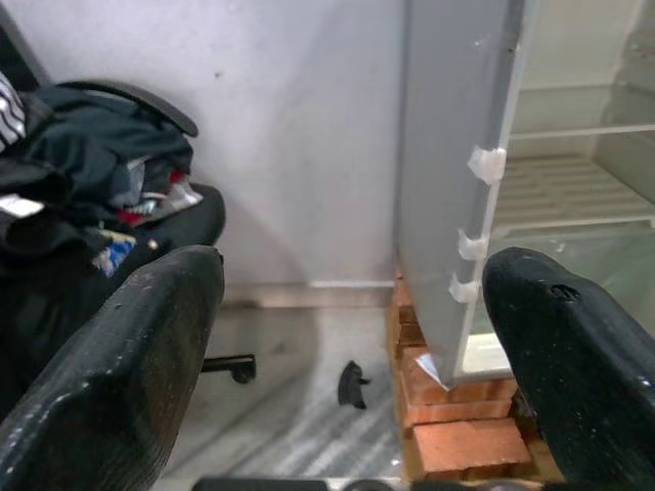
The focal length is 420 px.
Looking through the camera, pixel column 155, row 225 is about 76.2 cm away.
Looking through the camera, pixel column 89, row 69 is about 90.8 cm away.
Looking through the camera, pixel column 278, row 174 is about 102.3 cm away.
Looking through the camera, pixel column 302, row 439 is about 90.5 cm away.
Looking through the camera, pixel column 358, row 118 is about 94.7 cm away.
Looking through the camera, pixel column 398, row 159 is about 99.4 cm away.
